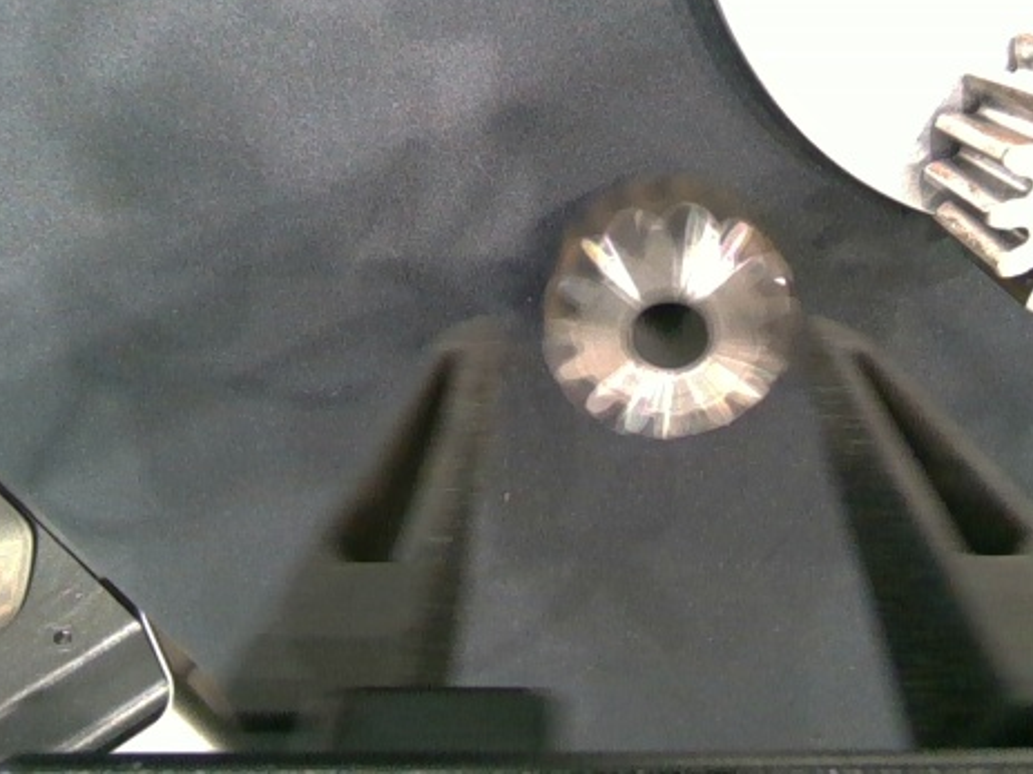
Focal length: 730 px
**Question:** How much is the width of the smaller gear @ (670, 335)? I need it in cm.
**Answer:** 3.9 centimetres.

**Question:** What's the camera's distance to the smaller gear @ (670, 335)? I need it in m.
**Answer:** 0.115 metres.

